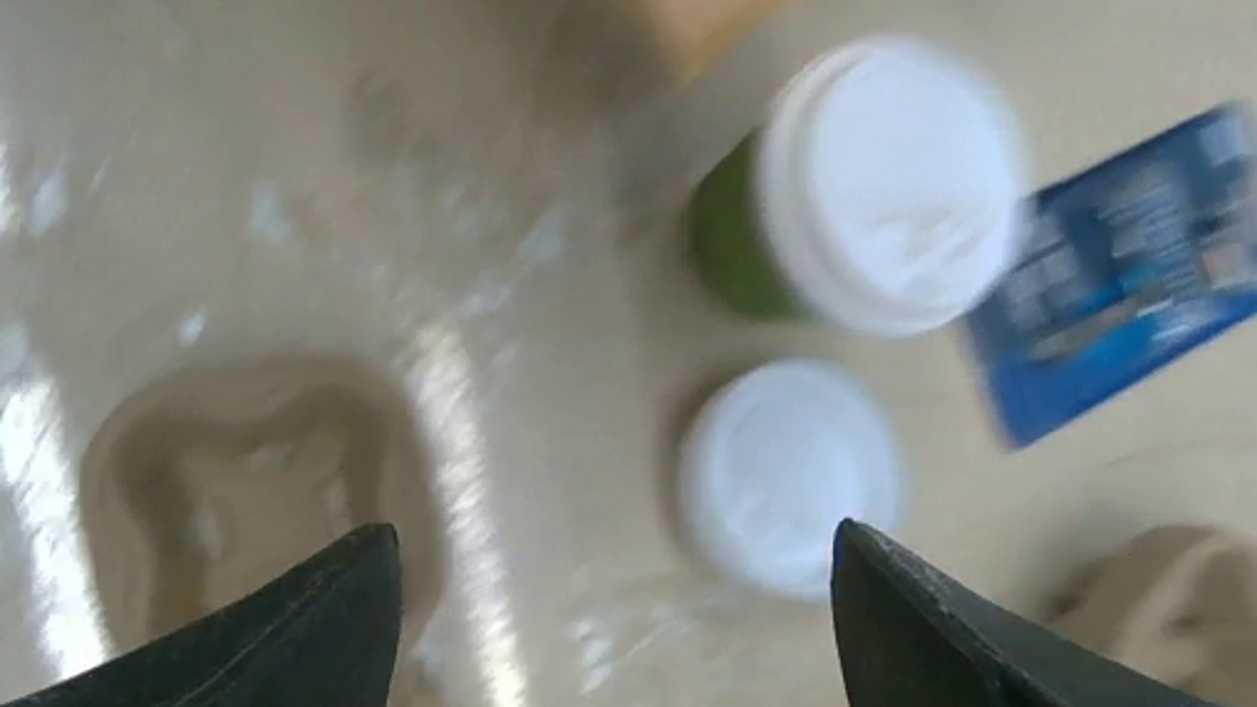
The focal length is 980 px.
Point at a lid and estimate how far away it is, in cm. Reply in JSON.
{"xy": [789, 455], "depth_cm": 38.6}
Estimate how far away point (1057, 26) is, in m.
0.454
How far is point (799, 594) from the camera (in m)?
0.381
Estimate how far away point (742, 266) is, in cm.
33.7
